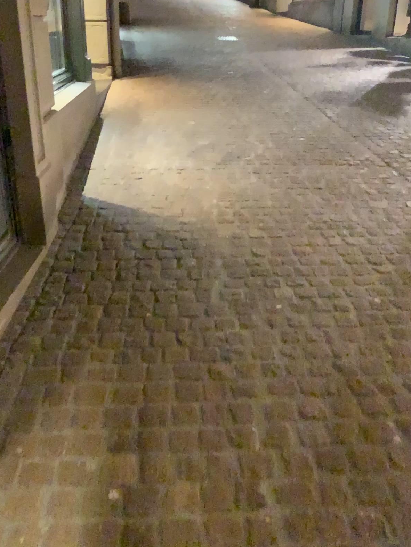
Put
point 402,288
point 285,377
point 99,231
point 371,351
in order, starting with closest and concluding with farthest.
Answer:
point 285,377
point 371,351
point 402,288
point 99,231

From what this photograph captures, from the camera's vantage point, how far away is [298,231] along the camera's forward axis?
311 centimetres

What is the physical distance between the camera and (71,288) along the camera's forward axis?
2.48 metres

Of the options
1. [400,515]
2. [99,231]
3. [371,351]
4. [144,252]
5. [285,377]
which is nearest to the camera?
[400,515]

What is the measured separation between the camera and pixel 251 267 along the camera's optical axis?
2708mm

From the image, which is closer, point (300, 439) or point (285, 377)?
point (300, 439)

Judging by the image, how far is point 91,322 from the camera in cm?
226

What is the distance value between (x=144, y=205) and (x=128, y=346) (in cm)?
144

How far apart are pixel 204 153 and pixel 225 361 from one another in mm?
2618

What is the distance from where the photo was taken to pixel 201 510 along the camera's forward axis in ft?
4.87

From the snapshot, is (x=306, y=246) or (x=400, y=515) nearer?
(x=400, y=515)

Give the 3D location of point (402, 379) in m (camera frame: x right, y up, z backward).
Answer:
(0.71, -0.39, -2.01)

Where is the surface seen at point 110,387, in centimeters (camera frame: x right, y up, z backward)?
(-33, -40, -190)

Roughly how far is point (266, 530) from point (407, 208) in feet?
8.46

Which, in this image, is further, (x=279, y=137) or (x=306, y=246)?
(x=279, y=137)

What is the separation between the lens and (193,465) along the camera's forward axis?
5.30 feet

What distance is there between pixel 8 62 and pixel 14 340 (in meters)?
1.26

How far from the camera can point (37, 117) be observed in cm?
274

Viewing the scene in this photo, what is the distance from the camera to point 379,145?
470 centimetres

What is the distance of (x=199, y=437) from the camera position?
5.63 feet

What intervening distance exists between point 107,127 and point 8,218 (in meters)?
2.56

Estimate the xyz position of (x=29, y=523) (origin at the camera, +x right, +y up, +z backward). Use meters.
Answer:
(-0.46, -0.65, -1.42)

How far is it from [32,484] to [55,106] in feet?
8.45
